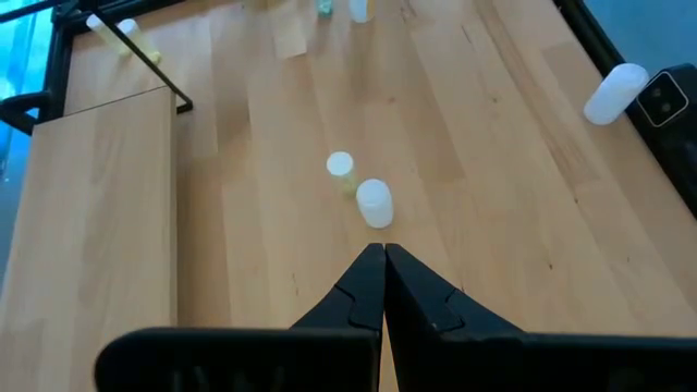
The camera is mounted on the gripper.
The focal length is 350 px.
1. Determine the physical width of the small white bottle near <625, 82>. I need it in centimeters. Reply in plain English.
The breadth of the small white bottle near <625, 82> is about 3.3 centimeters.
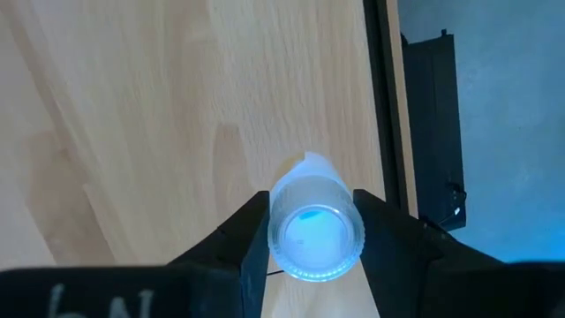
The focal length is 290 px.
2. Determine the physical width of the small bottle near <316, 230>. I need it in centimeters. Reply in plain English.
The breadth of the small bottle near <316, 230> is about 3.0 centimeters.
